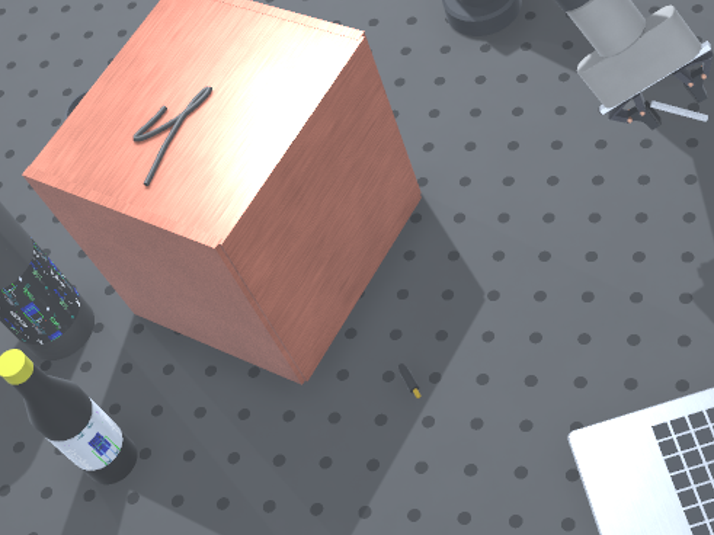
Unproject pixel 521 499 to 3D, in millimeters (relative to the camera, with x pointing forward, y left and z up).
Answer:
(1214, -167, -236)

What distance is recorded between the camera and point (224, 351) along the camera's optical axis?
1.40 meters

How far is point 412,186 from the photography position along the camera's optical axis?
1.42 meters

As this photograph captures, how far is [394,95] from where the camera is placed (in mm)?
1554

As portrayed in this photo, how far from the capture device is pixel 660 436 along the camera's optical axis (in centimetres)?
119.7

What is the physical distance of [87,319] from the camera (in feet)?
4.79

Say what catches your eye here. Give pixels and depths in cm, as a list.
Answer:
- bottle (70,419): 123.6 cm

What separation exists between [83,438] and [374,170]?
420mm

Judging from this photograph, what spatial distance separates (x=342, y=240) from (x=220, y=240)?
219mm

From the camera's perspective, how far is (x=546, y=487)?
121.4 centimetres

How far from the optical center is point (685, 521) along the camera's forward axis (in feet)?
3.76

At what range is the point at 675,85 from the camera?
1450 mm

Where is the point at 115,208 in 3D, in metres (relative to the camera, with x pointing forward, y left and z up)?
(1.188, 0.233, 0.057)

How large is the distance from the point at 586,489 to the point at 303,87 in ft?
1.61
